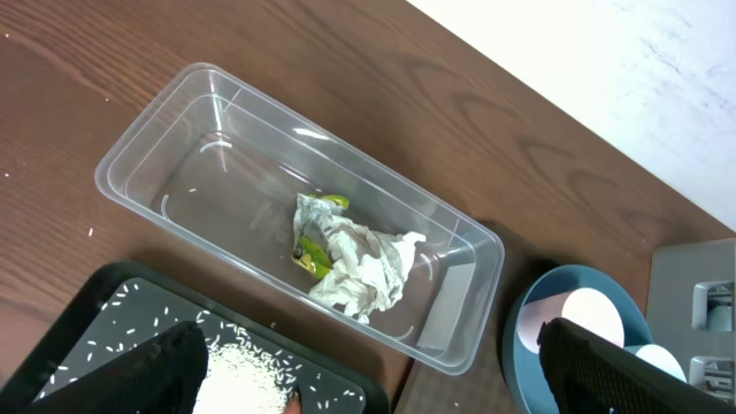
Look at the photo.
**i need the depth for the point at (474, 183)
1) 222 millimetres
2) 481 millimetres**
2

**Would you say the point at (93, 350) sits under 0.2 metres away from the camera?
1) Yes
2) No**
2

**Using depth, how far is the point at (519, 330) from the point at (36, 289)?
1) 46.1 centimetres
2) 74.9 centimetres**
1

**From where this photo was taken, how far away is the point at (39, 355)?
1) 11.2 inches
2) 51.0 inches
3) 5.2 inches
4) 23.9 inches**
1

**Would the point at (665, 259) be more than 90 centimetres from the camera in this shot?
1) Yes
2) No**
2

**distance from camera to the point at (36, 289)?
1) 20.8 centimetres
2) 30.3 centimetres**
2

